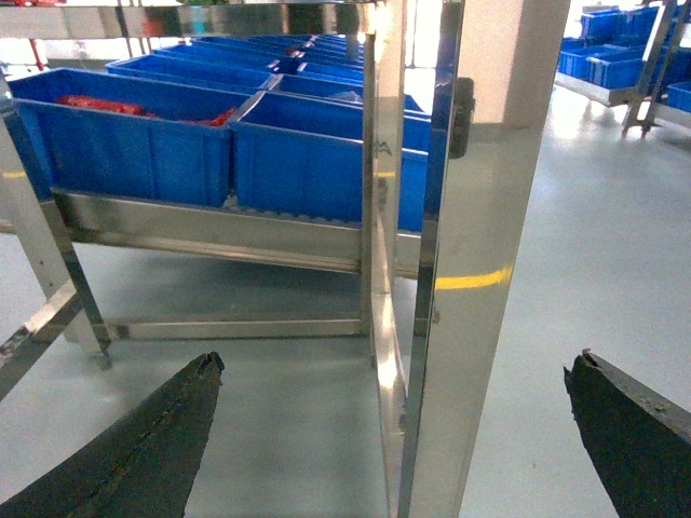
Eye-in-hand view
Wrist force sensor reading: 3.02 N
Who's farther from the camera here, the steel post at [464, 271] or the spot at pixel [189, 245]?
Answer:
the spot at pixel [189, 245]
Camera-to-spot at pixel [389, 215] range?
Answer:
75.6 centimetres
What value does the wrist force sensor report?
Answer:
The wrist force sensor reports 3.02 N.
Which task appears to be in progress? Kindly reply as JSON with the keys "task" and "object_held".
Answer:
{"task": "unclear; the gripper is facing a metal post near racks of blue bins", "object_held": null}
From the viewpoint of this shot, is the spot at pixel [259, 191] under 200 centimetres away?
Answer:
yes
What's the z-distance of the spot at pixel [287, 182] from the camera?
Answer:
87.4 centimetres
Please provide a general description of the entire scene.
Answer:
The photo shows an indoor space with a smooth grey floor and metal frames supporting rows of blue bins, some of which contain red items. A shiny metal post marked with a yellow stripe stands in the foreground. Two dark, textured gripper fingers are visible at the lower left and lower right edges.
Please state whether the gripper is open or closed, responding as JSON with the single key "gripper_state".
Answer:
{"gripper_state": "open"}
